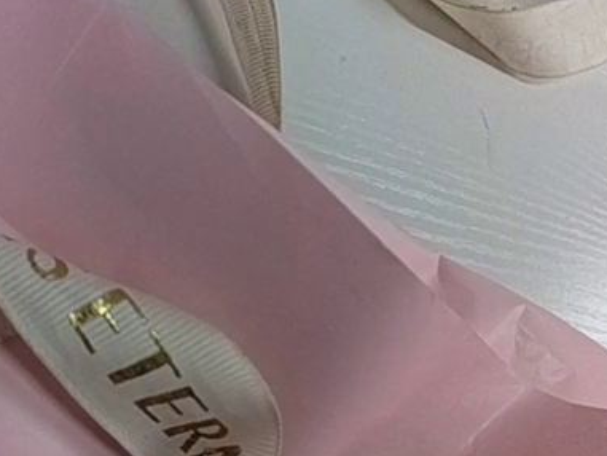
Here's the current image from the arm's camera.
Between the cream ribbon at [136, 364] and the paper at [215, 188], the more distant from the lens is the paper.
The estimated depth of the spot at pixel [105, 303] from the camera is 9 centimeters.
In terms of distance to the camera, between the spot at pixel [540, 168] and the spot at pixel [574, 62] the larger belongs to the spot at pixel [574, 62].
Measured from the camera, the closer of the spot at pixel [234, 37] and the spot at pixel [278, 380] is the spot at pixel [278, 380].
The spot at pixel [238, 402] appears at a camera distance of 9 centimeters.
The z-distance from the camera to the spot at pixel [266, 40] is 13 centimeters.
